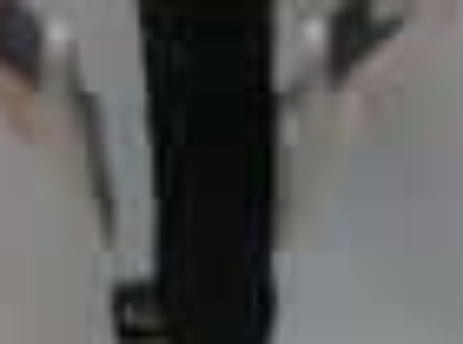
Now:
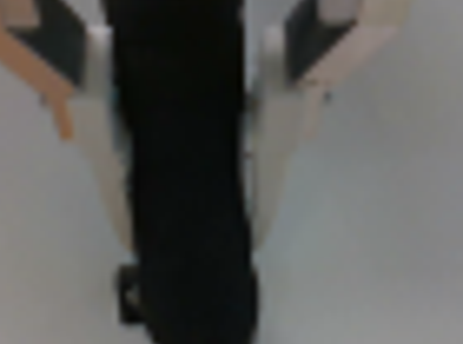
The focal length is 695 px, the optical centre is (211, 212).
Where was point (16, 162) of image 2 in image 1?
out of view
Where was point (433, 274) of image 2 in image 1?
hidden
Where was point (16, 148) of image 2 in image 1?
out of view
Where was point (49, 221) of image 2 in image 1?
out of view
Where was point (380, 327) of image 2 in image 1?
out of view
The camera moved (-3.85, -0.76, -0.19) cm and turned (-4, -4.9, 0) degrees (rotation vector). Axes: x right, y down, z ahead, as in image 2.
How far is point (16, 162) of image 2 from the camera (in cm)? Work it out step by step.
Match in image 1: out of view, so can't triangulate
Depth by eye ≈ 23.2 cm
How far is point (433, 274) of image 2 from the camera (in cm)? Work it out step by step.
Match in image 1: hidden, so can't triangulate
Depth by eye ≈ 26.0 cm
